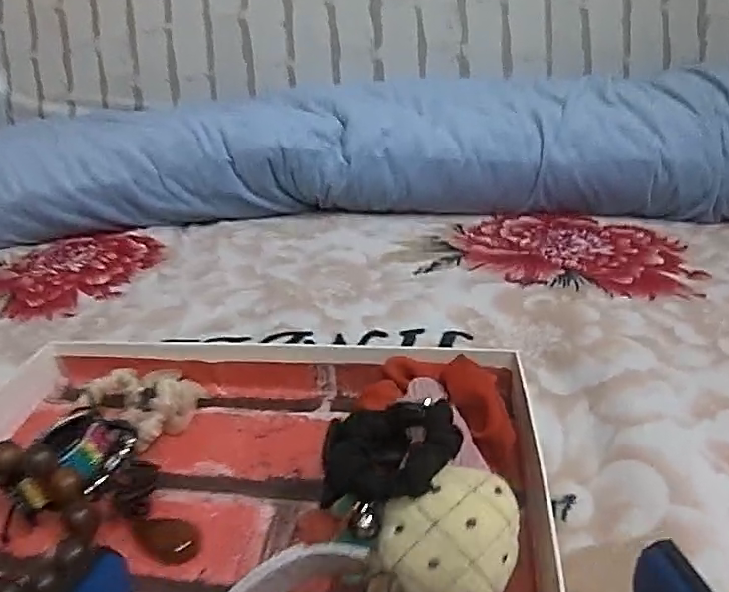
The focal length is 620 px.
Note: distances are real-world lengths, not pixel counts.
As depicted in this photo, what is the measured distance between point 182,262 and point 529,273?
1.205ft

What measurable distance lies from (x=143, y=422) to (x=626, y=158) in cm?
63.5

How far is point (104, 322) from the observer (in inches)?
20.79

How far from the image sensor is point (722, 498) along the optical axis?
26.5 cm

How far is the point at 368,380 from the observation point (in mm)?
389

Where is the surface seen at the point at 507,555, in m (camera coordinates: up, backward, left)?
(-0.101, -0.222, -0.056)

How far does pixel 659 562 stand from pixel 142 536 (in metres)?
0.248

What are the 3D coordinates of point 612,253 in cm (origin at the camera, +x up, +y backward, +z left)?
(4.9, -60.9, -25.9)

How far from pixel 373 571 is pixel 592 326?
294mm

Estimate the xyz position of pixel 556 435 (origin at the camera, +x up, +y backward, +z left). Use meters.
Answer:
(-0.080, -0.343, -0.113)

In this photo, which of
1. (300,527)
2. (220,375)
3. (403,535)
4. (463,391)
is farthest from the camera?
(220,375)

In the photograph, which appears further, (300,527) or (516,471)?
(516,471)

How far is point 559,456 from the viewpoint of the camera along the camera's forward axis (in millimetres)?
325

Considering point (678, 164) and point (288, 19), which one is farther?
point (288, 19)

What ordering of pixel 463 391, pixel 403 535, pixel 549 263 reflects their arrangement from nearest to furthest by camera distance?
pixel 403 535, pixel 463 391, pixel 549 263

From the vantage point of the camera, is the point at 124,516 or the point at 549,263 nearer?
the point at 124,516

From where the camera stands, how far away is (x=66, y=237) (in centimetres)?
80.8

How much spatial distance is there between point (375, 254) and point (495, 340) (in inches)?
9.00

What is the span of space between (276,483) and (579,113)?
658 mm

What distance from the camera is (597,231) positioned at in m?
0.685

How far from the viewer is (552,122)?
2.465ft

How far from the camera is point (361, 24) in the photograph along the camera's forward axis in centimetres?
109.3

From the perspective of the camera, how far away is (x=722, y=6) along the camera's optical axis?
0.994 metres
